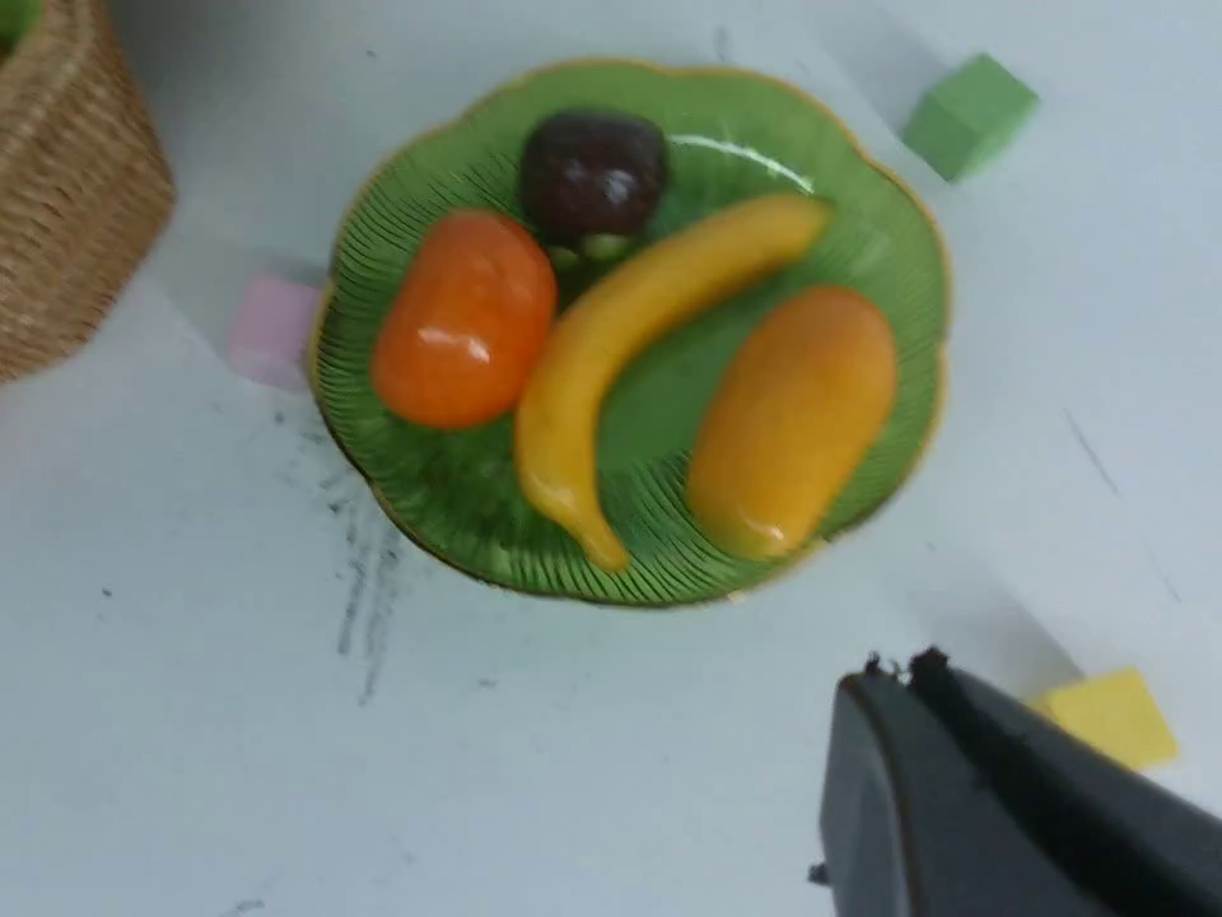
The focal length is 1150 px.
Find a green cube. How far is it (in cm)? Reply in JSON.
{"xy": [973, 110], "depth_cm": 47.7}
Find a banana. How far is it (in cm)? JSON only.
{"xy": [752, 240], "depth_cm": 45.1}
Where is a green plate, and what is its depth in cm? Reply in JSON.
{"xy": [759, 142], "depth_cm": 48.1}
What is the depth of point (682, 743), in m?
0.436
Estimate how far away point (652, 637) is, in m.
0.451
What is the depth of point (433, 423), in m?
0.444
